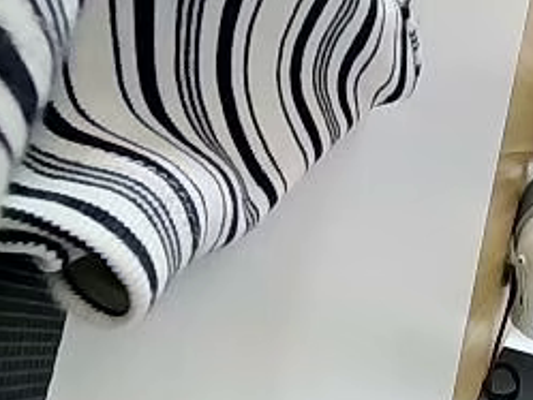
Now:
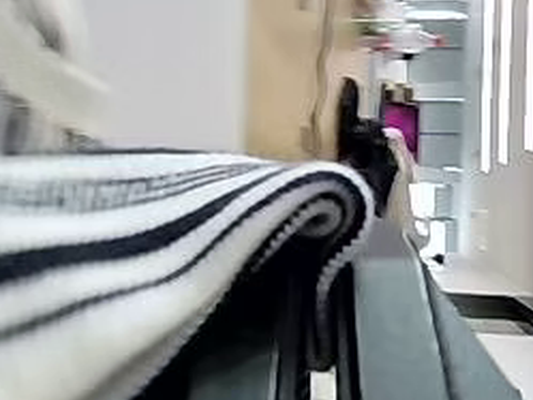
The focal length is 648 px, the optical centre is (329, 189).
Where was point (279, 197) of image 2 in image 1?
moved
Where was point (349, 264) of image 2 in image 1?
on the gripper
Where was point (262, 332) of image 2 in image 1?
on the gripper
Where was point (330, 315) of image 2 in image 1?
on the gripper
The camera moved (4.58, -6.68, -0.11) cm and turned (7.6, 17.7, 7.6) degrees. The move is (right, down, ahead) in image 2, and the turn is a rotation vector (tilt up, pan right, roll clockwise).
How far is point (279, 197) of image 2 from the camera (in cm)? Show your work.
In image 1: it moved, so can't triangulate
Depth by eye: about 7.9 cm
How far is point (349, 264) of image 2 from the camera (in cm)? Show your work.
In image 1: it moves with the camera, so can't triangulate
Depth by eye: about 7.7 cm
